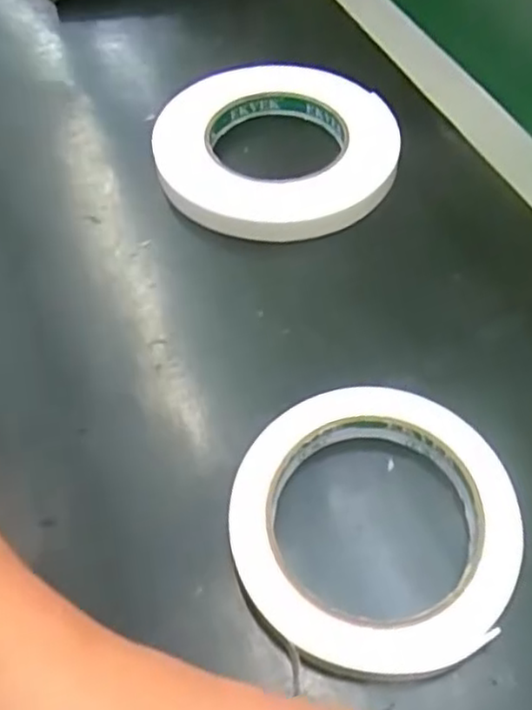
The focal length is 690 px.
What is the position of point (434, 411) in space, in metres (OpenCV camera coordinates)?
(0.069, 0.023, 0.278)

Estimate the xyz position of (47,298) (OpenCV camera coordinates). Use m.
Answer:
(-0.105, -0.027, 0.338)

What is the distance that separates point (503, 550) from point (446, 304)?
0.125 meters

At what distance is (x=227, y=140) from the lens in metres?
0.402

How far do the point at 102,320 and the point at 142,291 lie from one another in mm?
24

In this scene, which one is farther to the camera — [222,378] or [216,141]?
[216,141]

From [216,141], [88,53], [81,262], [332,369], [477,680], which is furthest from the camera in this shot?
[88,53]

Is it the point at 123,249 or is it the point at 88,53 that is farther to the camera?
the point at 88,53

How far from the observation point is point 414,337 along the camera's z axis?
1.058 ft

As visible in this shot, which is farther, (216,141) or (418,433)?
(216,141)

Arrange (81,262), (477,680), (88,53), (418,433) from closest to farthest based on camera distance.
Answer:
(477,680) < (418,433) < (81,262) < (88,53)

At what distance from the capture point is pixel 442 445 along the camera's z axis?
27.4 cm

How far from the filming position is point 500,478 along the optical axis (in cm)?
26.1

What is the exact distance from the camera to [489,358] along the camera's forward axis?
0.312m

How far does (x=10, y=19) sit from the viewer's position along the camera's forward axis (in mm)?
483

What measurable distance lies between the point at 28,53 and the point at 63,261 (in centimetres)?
21.4

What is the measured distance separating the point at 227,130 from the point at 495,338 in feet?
0.660

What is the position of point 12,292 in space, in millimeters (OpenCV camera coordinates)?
(-122, -31, 341)

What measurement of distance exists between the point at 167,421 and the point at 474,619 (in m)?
0.147

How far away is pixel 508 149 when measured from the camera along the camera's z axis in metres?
0.363

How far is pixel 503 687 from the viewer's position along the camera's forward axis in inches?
9.40

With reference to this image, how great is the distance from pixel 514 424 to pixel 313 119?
0.217 metres

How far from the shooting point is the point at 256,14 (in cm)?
49.2
